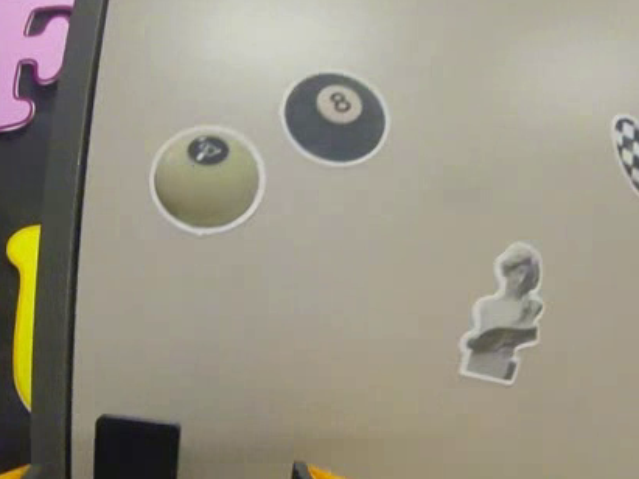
Prompt: Please tell me the depth of the surface at (103, 153) as seen from the camera.
Response: Its depth is about 174 mm.

Prompt: Depth to the surface at (265, 199), please.
Response: The depth is 182 mm.

Prompt: From the viewpoint of this shot, is the surface at (216, 235) under 300 mm away?
Response: yep

Prompt: What's the 3D distance the surface at (216, 235) to the surface at (209, 52)?
Response: approx 86 mm

Prompt: 100 mm: is the surface at (132, 58) farther than that from the camera?
Response: yep

